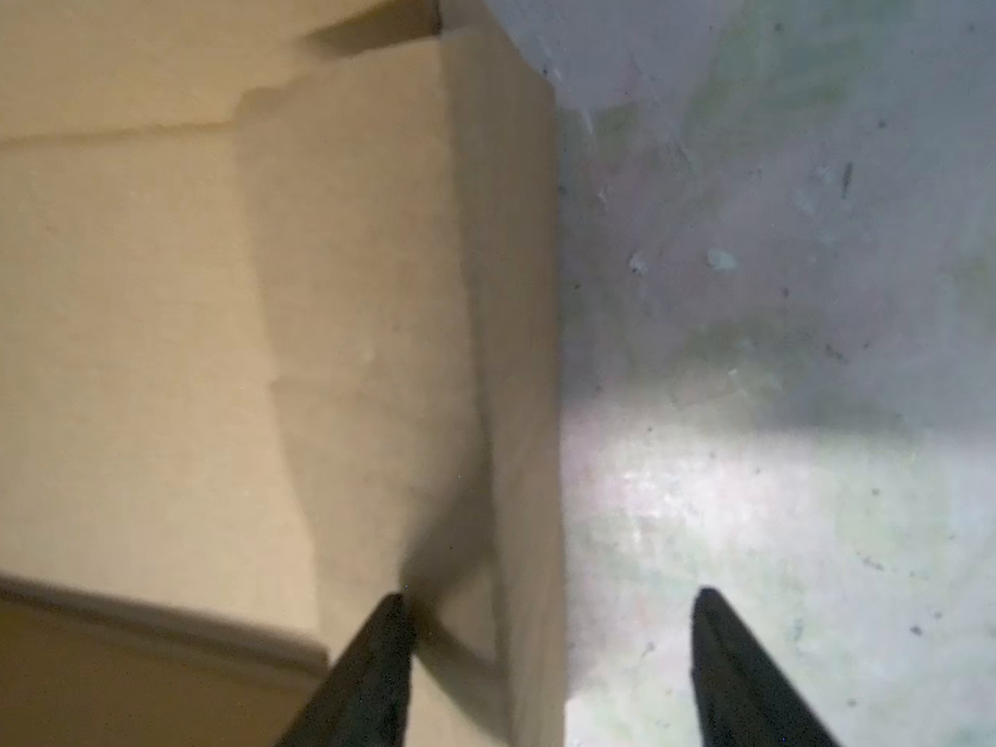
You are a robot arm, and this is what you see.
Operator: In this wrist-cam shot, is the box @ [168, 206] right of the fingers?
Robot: no
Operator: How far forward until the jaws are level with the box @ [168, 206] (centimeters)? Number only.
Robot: 7.7
